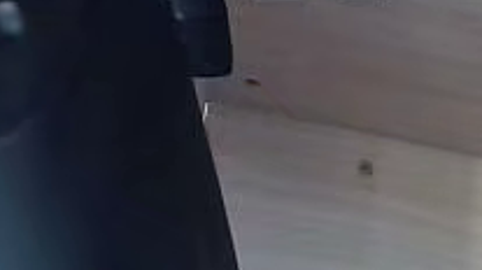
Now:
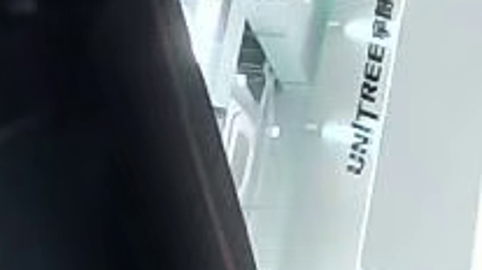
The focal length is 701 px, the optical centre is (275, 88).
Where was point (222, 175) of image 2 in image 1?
on the gripper
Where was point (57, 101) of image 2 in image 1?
on the gripper
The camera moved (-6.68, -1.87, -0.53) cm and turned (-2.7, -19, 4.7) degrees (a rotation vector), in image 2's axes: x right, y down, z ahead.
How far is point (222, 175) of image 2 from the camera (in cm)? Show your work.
Match in image 1: it moves with the camera, so can't triangulate
Depth by eye: about 6.9 cm
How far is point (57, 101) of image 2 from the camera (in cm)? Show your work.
Match in image 1: it moves with the camera, so can't triangulate
Depth by eye: about 5.1 cm
